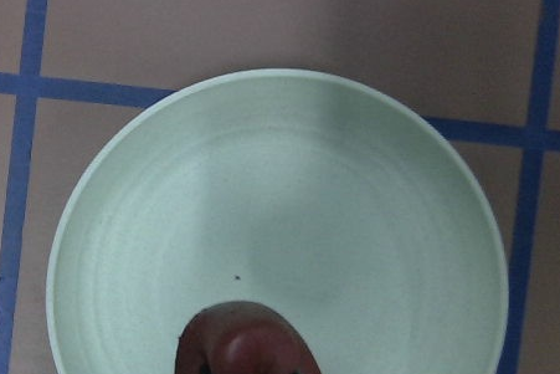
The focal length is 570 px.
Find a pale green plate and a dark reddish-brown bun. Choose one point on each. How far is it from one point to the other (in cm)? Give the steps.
Pale green plate: pixel (301, 206), depth ≈ 26.8 cm
Dark reddish-brown bun: pixel (240, 351), depth ≈ 15.1 cm
Difference across the image ≈ 5.0 cm
Depth difference = 26.8 - 15.1 = 11.7 cm
Distance = √(difference across the image² + depth difference²) = √(5.0² + 11.7²) = 12.7 cm
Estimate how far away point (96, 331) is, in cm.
26.4
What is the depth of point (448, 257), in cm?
26.1
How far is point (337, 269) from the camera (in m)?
0.27
